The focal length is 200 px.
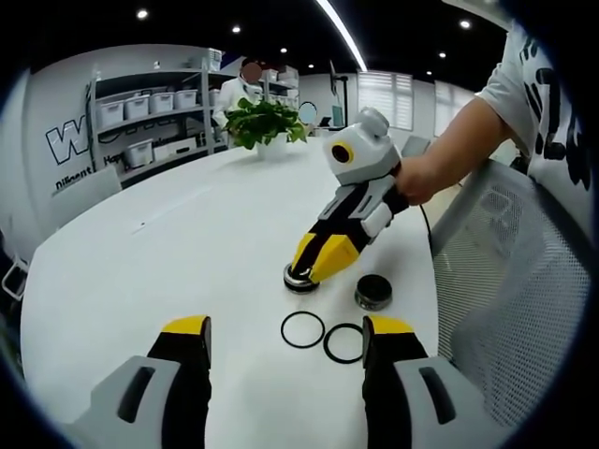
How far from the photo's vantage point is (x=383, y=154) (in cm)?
18.1

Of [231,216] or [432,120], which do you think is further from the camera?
[432,120]

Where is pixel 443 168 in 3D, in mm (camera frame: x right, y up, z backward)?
(198, 80, -202)

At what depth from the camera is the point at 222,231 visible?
1.134 ft

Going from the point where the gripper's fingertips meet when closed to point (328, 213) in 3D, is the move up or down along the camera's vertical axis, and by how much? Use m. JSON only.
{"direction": "up", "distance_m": 0.075}

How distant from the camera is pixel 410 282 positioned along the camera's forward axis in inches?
8.91

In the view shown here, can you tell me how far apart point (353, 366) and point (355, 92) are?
6.02 metres

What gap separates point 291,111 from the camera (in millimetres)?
772

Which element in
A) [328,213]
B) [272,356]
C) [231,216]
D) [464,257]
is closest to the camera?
[272,356]

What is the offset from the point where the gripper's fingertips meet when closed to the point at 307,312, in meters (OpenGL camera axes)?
(0.009, -0.032, -0.083)

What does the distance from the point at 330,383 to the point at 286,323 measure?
7.8cm

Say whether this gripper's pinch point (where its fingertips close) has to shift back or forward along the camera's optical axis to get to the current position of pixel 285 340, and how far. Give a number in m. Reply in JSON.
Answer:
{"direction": "forward", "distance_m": 0.054}

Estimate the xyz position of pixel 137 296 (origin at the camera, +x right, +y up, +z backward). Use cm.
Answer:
(-22.1, -9.6, -19.9)

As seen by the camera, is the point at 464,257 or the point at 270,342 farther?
the point at 464,257

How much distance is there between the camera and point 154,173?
203.6 cm

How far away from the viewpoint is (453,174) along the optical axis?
20.3 centimetres

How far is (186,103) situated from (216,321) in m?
2.48

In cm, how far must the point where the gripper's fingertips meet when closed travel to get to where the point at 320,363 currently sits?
7.4

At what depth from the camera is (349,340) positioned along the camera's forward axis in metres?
0.17

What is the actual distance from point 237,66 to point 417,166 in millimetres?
4085

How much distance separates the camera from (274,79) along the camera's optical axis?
3.13 m

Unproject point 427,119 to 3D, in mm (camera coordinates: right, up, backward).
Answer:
(3535, 2927, -3838)

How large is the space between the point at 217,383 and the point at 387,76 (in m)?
6.19

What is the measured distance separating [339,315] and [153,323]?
21.7cm

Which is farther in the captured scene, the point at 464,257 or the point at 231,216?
the point at 231,216

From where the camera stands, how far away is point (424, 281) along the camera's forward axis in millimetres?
224

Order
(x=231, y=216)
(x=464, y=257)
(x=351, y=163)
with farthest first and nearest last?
(x=231, y=216) > (x=464, y=257) > (x=351, y=163)
